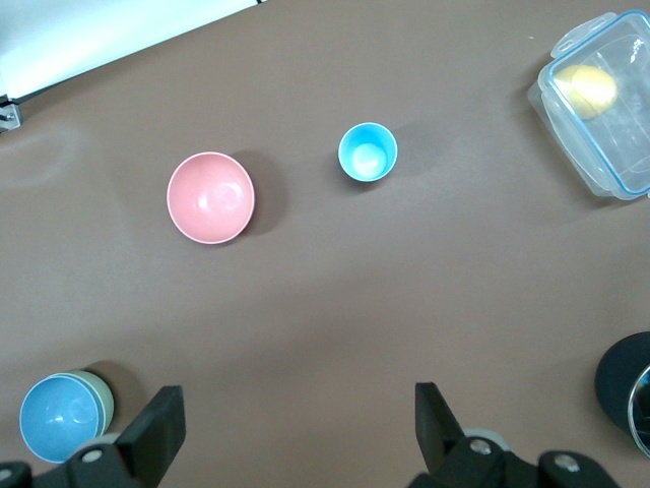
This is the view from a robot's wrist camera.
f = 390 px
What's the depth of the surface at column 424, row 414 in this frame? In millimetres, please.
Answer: 135
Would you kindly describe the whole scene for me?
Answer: Several bowls and containers are spread out on a plain surface, seen from above. There is a stack of bowls at the lower left, separate round items near the upper middle, a clear container with something yellow in it at the upper right and a dark round object at the right edge. Two black gripper fingers reach in from the bottom.
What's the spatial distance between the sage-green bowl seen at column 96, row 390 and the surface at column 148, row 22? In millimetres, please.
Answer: 588
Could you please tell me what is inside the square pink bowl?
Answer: The pink bowl is round, and it's empty.
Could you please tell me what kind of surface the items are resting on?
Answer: A plain, smooth greyish-brown surface.
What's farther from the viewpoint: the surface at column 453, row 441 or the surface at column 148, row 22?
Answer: surface at column 148, row 22
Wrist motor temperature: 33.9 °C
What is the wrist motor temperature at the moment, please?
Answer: The wrist motor temperature reads 33.9 °C.
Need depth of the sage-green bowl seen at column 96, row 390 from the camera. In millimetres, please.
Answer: 621
